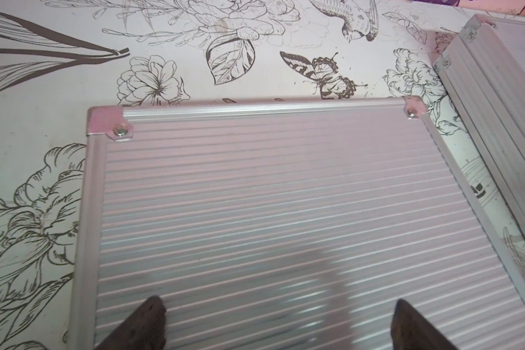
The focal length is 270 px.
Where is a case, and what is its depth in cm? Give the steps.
Pixel: (284, 216)
Edges: (78, 251), (507, 251)
Size in the image = 507 - 78 = 429 px
Physical size ≈ 20.6 cm
Depth = focal length * physical size / size in the image = 270 * 20.6 / 429 = 13.0 cm
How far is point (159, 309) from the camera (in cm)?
9.3
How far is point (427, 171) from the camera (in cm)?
16.0
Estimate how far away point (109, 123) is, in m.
0.126
